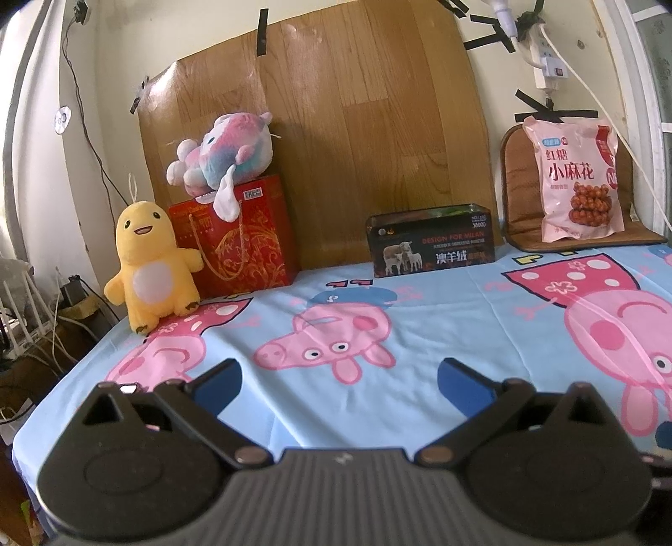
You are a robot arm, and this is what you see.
lens-to-bed at [441, 327] distance	30.9 cm
estimated 3D distance, the bed at [441, 327] to the wood-grain board at [336, 126]	41.8 cm
distant one of the wood-grain board at [336, 126], the spot at [384, 386]	the wood-grain board at [336, 126]
greater camera distance (the brown cushion at [518, 197], the spot at [372, 45])	the brown cushion at [518, 197]
the brown cushion at [518, 197]–the spot at [266, 243] distance	47.9 cm
